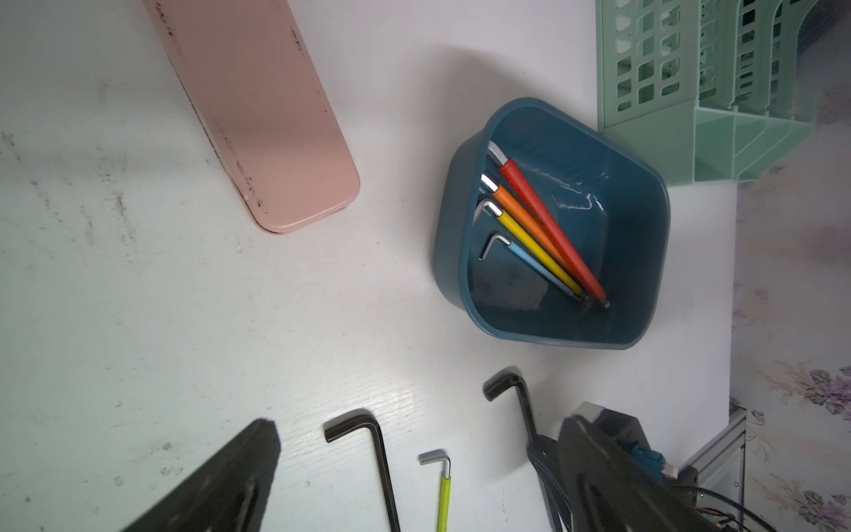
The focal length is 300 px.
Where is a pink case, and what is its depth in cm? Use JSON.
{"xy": [235, 43], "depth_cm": 16.5}
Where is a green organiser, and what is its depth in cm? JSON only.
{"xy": [696, 72], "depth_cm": 26.7}
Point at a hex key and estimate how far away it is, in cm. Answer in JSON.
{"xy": [361, 420], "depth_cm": 23.8}
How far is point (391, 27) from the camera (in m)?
0.230
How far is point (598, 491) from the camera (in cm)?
7.8
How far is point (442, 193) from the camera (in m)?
0.261
